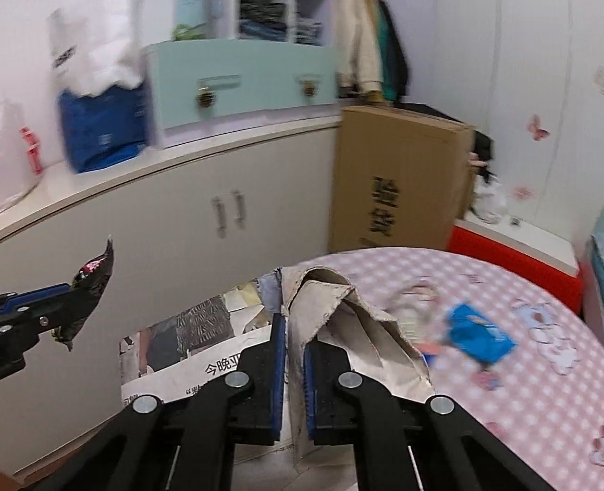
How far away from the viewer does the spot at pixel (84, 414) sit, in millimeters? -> ~622 mm
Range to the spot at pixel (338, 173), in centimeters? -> ~113.2 cm
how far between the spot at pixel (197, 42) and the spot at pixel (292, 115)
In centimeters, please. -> ~46.6 cm
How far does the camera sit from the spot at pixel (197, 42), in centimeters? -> ~61.9 cm
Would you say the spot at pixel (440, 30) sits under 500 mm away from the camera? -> No
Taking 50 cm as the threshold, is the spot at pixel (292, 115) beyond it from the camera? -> Yes
